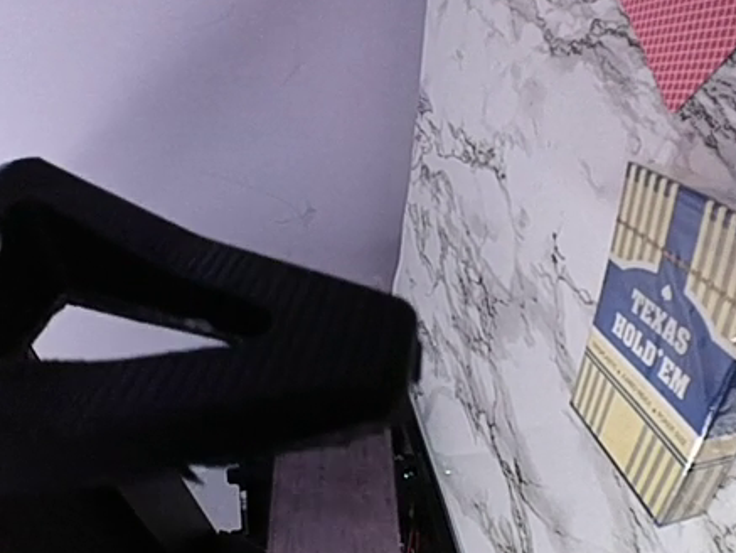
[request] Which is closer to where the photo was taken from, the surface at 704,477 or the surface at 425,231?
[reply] the surface at 704,477
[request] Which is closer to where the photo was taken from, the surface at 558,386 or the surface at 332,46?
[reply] the surface at 558,386
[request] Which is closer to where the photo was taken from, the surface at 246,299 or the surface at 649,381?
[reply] the surface at 246,299
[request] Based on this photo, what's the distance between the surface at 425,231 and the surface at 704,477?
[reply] 13.1 inches
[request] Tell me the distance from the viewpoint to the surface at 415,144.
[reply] 18.6 inches, roughly.
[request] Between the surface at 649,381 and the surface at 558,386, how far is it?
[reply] Around 3.7 inches.
